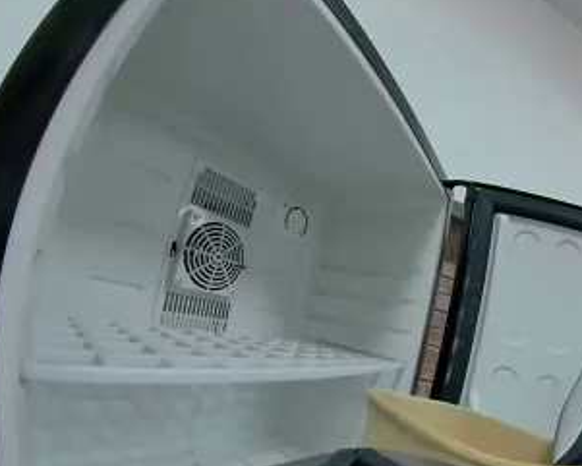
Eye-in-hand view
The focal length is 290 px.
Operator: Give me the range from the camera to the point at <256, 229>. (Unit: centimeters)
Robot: 40.3 cm.
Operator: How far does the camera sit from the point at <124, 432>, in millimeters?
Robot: 261 mm.
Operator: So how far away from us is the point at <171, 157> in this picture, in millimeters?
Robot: 321 mm.
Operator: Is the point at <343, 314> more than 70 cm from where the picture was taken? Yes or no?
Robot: No.
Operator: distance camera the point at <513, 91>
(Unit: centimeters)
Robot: 82.0 cm.
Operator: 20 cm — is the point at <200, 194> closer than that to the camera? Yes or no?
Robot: No.
